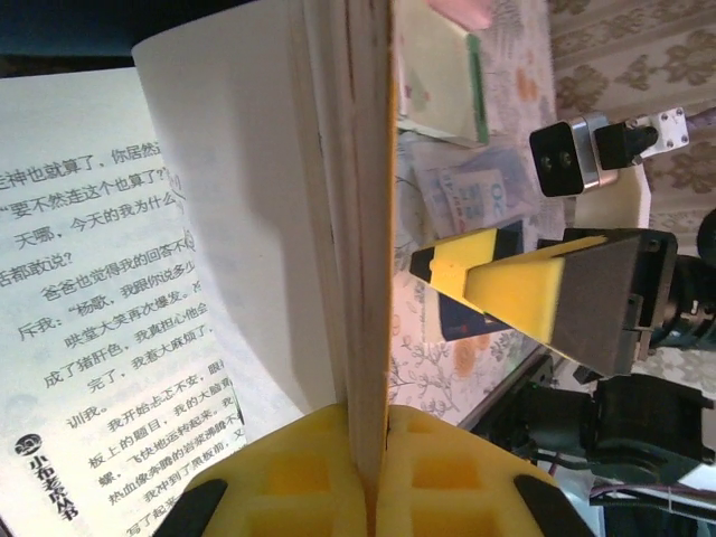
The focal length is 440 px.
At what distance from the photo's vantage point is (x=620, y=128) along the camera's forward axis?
216 millimetres

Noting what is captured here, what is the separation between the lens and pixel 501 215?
39.7 cm

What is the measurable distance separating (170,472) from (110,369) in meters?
0.049

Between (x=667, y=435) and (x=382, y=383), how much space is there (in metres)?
0.389

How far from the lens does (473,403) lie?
381mm

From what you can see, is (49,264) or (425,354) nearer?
(49,264)

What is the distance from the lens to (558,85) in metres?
0.665

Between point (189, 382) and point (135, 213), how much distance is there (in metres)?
0.071

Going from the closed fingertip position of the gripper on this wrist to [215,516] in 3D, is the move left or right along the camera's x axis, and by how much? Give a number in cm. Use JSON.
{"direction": "left", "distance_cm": 2.1}

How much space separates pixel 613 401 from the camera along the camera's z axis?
38.0 centimetres

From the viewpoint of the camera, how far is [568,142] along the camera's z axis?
0.749 ft

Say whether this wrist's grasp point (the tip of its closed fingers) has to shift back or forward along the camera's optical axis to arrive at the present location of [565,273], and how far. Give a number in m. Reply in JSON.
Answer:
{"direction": "forward", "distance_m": 0.073}

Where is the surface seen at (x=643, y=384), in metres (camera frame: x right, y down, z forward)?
(0.246, 0.101, 0.377)

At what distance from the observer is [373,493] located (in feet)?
0.207

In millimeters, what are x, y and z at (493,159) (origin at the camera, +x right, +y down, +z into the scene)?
(122, -102, 403)

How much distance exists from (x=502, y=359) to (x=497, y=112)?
0.820 feet

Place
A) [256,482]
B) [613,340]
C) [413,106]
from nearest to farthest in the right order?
1. [256,482]
2. [613,340]
3. [413,106]

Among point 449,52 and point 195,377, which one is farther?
point 449,52

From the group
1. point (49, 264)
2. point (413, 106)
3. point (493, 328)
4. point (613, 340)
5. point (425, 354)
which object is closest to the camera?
point (49, 264)

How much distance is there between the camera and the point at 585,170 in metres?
0.225

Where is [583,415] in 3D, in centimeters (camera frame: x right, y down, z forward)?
(20.1, 13.3, 39.3)

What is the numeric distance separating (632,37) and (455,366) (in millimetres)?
557

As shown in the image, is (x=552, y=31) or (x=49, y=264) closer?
(x=49, y=264)

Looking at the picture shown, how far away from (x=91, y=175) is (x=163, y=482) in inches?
4.69

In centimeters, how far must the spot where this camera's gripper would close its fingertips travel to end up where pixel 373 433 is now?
3.0

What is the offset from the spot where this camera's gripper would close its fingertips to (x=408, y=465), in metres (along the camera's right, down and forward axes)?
(0.005, -0.004, -0.027)

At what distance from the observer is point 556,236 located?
58.3cm
